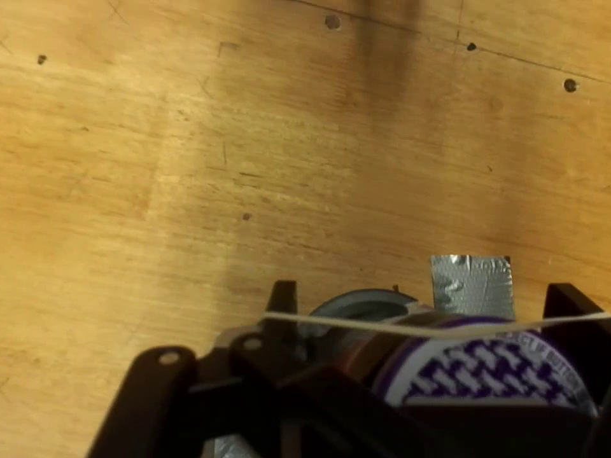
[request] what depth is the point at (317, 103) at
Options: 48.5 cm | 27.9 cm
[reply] 27.9 cm
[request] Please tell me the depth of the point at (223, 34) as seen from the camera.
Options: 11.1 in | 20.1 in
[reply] 11.1 in
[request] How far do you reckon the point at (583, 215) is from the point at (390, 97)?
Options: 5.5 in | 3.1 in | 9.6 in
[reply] 5.5 in
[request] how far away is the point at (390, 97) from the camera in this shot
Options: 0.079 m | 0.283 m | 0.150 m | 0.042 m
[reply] 0.283 m
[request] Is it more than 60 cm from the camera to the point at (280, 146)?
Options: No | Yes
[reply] No
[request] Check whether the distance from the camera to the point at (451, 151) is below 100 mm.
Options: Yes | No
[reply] No
